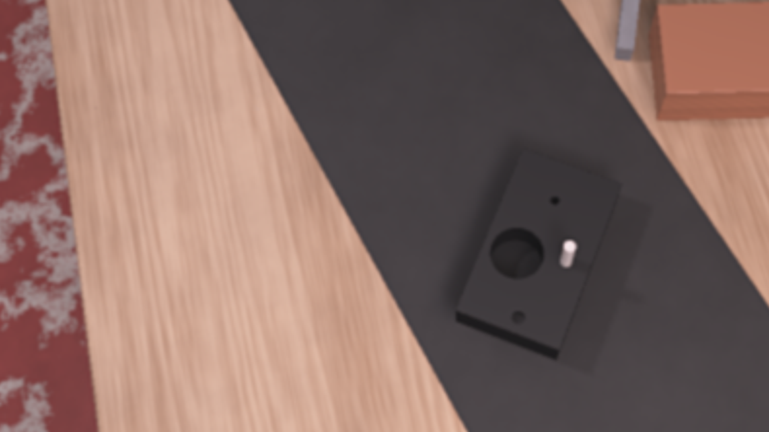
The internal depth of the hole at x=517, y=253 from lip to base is 0.026 m.
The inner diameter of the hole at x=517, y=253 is 0.037 m.
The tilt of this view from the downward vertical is 21°.
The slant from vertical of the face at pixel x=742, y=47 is 90°.
